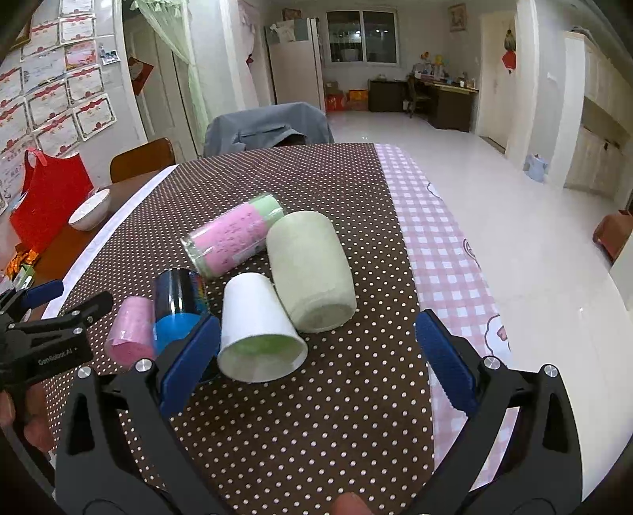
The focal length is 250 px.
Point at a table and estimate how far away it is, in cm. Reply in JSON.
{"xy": [316, 428], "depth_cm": 16.0}
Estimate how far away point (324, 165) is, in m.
0.52
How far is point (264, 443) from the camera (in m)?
0.15
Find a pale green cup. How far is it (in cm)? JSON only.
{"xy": [310, 273], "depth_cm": 20.6}
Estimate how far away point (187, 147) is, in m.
2.06
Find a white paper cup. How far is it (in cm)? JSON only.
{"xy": [257, 329], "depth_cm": 16.6}
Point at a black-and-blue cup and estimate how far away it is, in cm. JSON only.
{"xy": [180, 313], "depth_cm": 18.7}
